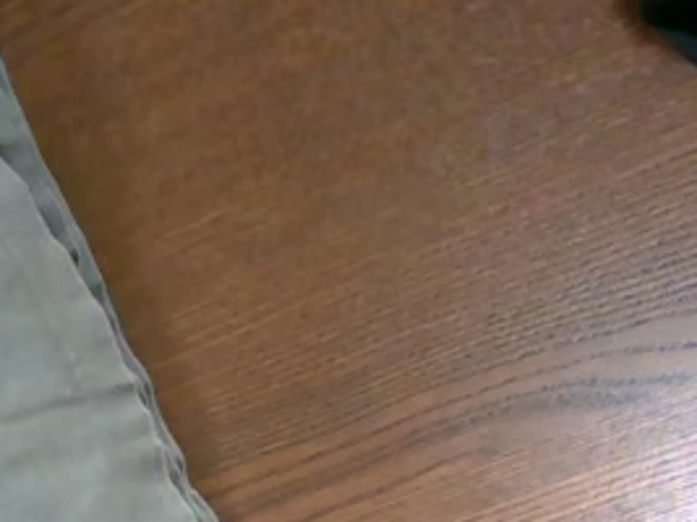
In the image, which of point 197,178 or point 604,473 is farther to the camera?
point 604,473

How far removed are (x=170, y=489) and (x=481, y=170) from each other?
14.1 cm

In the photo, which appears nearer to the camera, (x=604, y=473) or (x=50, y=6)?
(x=50, y=6)

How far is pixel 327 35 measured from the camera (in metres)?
0.254

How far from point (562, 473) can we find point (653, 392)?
0.123ft

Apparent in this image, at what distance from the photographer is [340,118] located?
258mm

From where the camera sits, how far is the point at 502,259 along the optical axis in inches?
10.51

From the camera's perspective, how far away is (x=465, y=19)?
0.842 feet

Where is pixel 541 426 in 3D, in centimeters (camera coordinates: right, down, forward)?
(6.0, 5.3, 27.5)

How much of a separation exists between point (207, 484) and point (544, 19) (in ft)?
0.575

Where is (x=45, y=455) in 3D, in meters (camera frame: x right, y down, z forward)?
(-0.100, 0.064, 0.267)

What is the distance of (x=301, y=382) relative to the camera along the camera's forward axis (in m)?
0.269

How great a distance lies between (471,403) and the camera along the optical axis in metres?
0.273

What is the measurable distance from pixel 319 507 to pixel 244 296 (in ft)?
0.244

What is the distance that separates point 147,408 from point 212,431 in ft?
0.074

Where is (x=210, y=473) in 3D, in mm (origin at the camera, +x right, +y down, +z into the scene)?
(-46, 70, 271)

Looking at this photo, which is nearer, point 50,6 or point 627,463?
point 50,6

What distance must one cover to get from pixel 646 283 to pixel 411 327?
0.071m

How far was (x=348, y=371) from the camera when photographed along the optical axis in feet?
0.882

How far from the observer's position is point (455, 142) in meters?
0.261

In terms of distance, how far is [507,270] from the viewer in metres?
0.267
